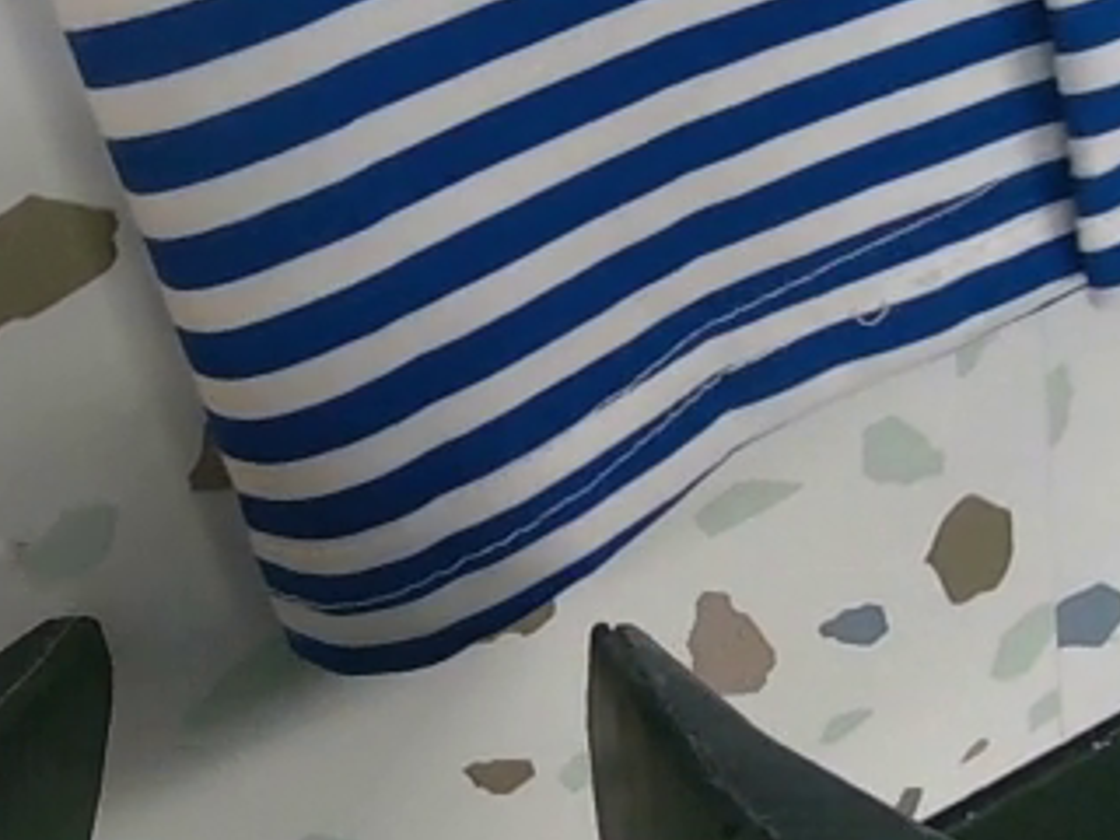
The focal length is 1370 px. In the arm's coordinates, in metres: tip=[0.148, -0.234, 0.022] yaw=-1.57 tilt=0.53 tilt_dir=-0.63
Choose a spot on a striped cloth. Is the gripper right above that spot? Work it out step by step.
Striped cloth: pixel (631, 5)
Spot straight below the gripper: (342, 646)
Offset right in the image ≈ 0.033 m
Offset up in the image ≈ 0.065 m
Image right, in the arm's axes = (cos(yaw), sin(yaw)) = (cos(-1.57), sin(-1.57)) = (0.001, -1.000)
Image up, in the arm's axes = (-sin(yaw), cos(yaw)) = (1.000, 0.001)
Move = offset right * image right + offset up * image up = 0.033 * (0.001, -1.000) + 0.065 * (1.000, 0.001) = (0.065, -0.033) m
Target = tip + move = (0.148, -0.234) + (0.065, -0.033) = (0.213, -0.267) m
Length of the move = sqrt(0.065^2 + (-0.033)^2) = 0.073 m
Lined up (within 0.02 m)? 0.073 >= 0.02, so no
